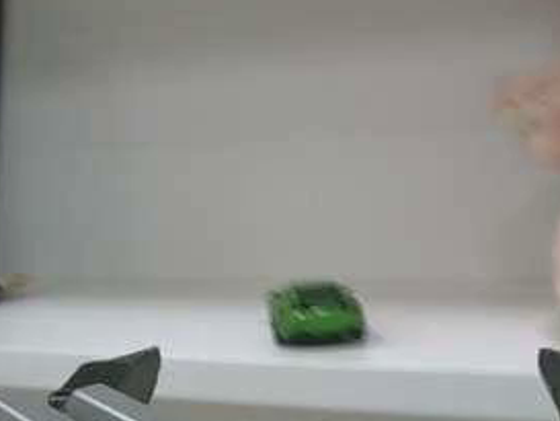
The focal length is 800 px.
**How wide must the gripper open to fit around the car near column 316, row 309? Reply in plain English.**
A gripper closing on the car near column 316, row 309 needs an opening of about 1.7 inches.

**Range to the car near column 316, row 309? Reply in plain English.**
In camera coordinates, the car near column 316, row 309 has a depth of 13.4 inches.

